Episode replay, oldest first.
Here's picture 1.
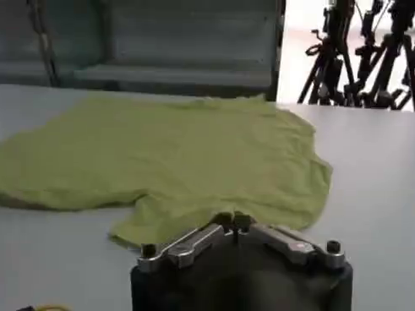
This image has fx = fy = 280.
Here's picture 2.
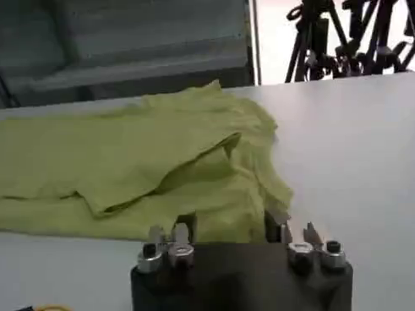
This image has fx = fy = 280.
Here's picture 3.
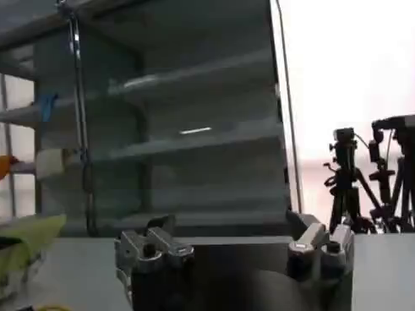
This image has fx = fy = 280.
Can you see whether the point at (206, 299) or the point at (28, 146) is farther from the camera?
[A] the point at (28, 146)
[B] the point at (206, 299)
[A]
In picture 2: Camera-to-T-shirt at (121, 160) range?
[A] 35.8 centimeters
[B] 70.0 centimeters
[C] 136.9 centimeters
[A]
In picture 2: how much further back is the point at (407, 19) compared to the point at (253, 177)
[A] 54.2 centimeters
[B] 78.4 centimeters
[B]
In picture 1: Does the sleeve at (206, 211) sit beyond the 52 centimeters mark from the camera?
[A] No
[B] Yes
[A]
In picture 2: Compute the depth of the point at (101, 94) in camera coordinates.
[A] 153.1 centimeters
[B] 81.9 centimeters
[A]
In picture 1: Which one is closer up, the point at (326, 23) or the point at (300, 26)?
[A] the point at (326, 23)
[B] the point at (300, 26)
[A]
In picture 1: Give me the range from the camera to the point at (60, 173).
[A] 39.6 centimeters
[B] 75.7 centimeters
[A]
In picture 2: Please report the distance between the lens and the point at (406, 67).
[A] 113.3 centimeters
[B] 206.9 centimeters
[A]
